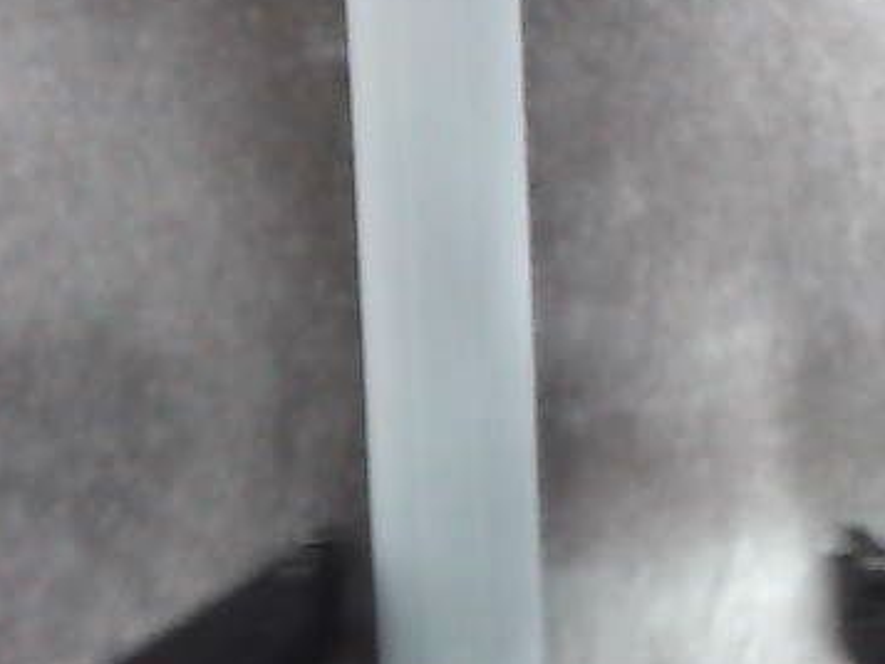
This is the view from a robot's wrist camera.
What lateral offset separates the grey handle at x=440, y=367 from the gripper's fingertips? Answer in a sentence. Lining my fingers up with the grey handle at x=440, y=367 takes a sideways move of 1.6 centimeters to the left.
